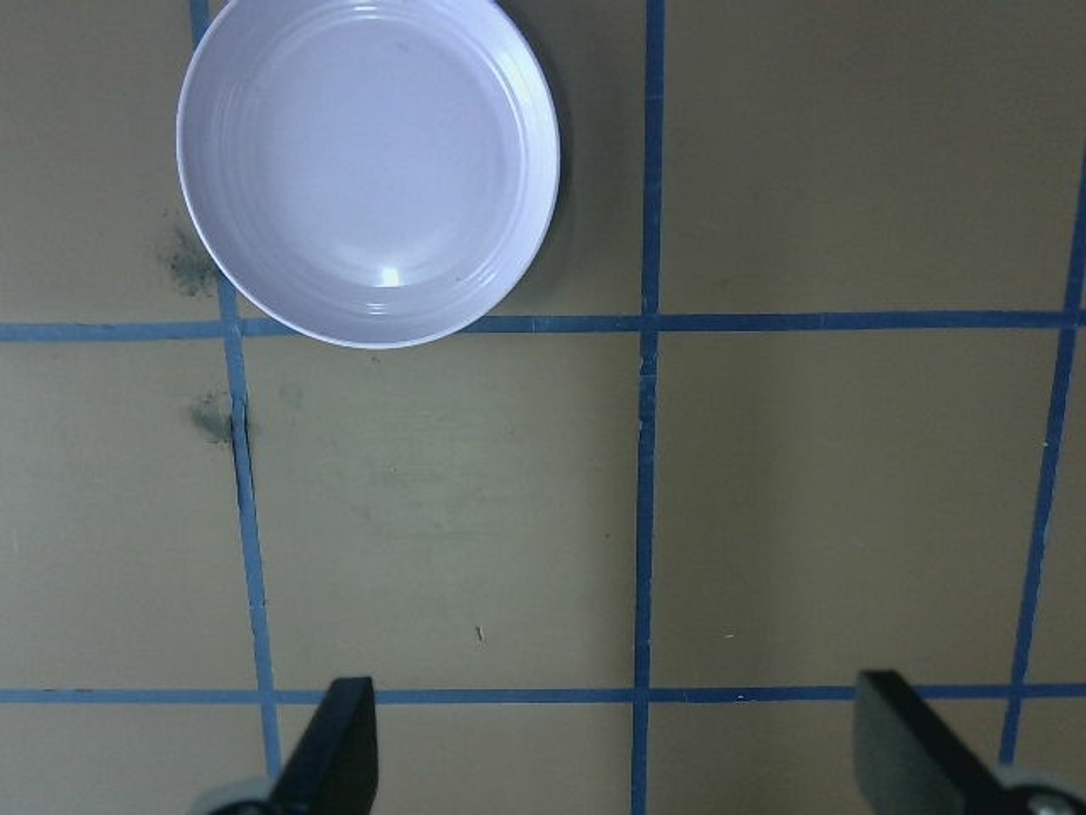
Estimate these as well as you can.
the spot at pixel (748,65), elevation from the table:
0 cm.
